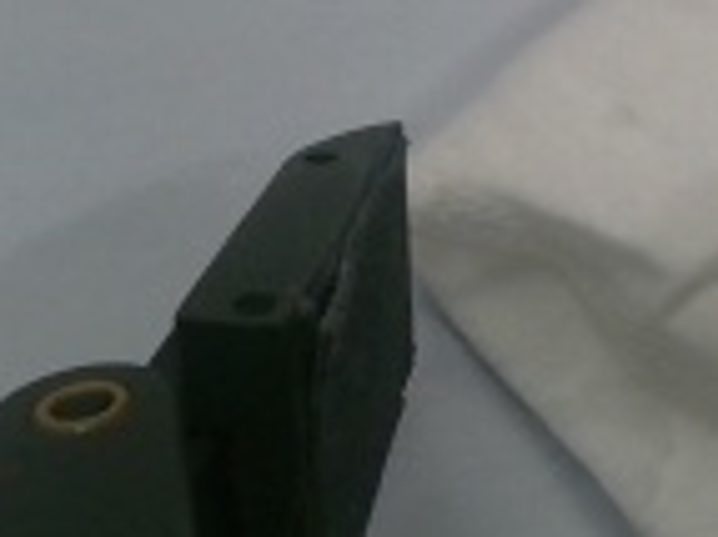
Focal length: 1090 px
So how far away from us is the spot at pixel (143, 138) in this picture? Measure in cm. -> 12.8 cm
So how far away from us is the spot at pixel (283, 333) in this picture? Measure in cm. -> 7.1 cm
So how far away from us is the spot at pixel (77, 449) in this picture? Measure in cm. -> 6.7 cm
